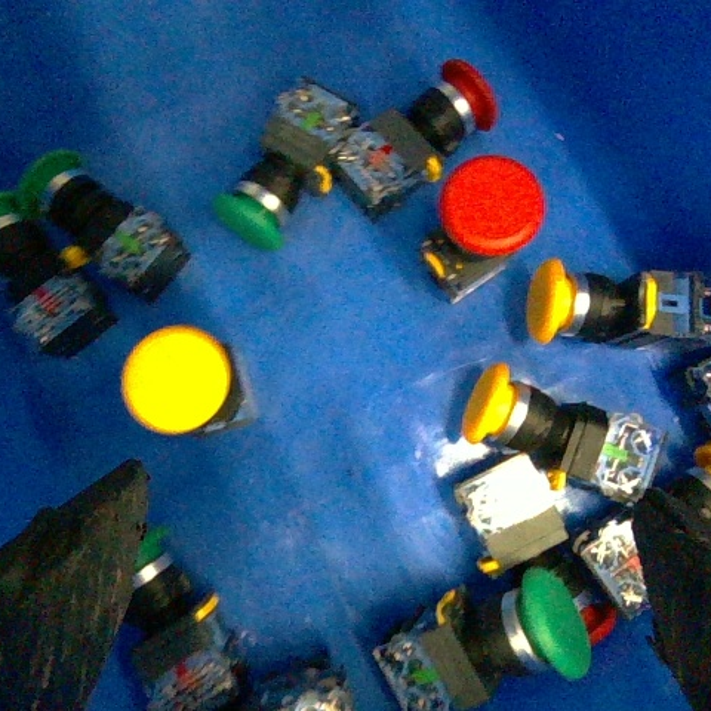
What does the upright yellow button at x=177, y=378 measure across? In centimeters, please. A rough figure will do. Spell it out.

Four centimetres

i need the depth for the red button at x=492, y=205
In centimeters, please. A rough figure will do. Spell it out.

Twenty-two centimetres

